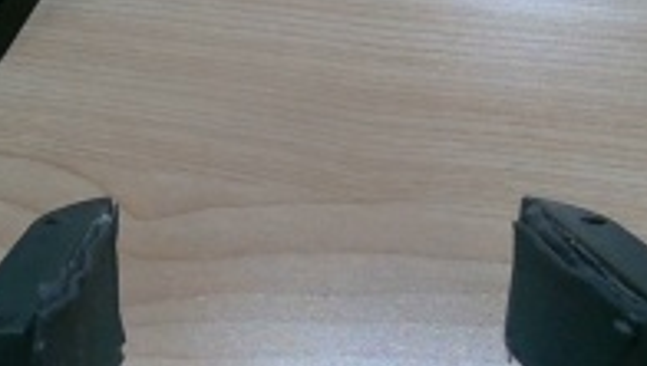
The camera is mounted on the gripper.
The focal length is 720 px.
Query: If I'm looking through this camera, how far away is the spot at pixel (170,291), in cm? Roughly is fine.
Result: 17 centimetres
Query: What is the distance between the camera and the spot at pixel (539,354), in cm? Roughly is fine.
Result: 9 centimetres
Query: Depth reading at the spot at pixel (618,80), in cm? Roughly is fine.
Result: 19 centimetres
